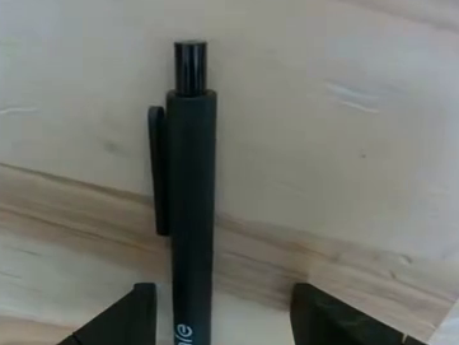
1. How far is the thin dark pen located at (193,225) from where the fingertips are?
2.3 cm.
